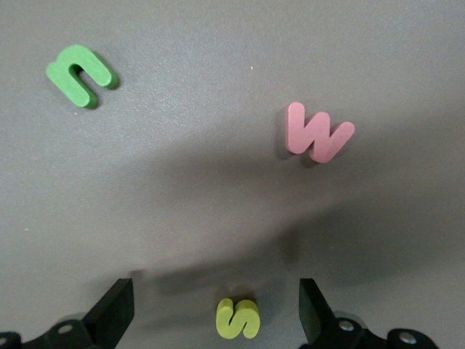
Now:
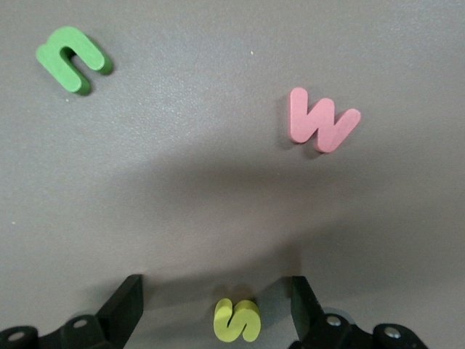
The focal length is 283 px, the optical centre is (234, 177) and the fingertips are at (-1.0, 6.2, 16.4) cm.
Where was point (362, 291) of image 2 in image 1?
[360, 279]
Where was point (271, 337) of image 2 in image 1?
[270, 334]
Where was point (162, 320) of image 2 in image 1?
[160, 314]
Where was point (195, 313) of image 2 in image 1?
[194, 307]
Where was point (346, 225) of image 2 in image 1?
[343, 221]
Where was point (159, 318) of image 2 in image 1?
[157, 312]
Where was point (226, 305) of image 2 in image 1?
[227, 305]
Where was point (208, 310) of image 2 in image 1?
[210, 307]
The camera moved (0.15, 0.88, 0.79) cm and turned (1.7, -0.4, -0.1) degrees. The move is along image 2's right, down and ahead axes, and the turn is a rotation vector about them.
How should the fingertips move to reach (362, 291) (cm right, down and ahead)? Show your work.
Match in image 1: (360, 279)
Lens distortion: small
Corrected for the turn = (360, 279) rotated by (-1.7, 0.4, 0.1) degrees = (364, 289)
Parallax in x = 364 − 362 = 2 px, too small to triangulate
Depth by eye ≈ 15.2 cm
Right of the camera = (x − centre x) × depth ÷ focal length = (362 − 234) × 15.2 ÷ 283 = 6.9 cm
Down from the camera = (y − centre y) × depth ÷ focal length = (291 − 177) × 15.2 ÷ 283 = 6.1 cm
Offset = (right, down, depth) − fingertips = (6.9, 6.1, 15.2) − (-1.0, 6.2, 16.4) = (7.9, -0.1, -1.2) cm
If I closed now, would that point be between the fingertips? no
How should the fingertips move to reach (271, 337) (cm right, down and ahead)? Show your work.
Match in image 1: (270, 334)
Lens distortion: small
Corrected for the turn = (270, 334) rotated by (-1.7, 0.4, 0.1) degrees = (272, 345)
Parallax in y = 345 − 337 = 8 px, too small to triangulate
Depth by eye ≈ 15.3 cm
Right of the camera = (x − centre x) × depth ÷ focal length = (271 − 234) × 15.3 ÷ 283 = 2.0 cm
Down from the camera = (y − centre y) × depth ÷ focal length = (337 − 177) × 15.3 ÷ 283 = 8.7 cm
Offset = (right, down, depth) − fingertips = (2.0, 8.7, 15.3) − (-1.0, 6.2, 16.4) = (3.0, 2.5, -1.1) cm
If I closed now, would that point be between the fingertips? no
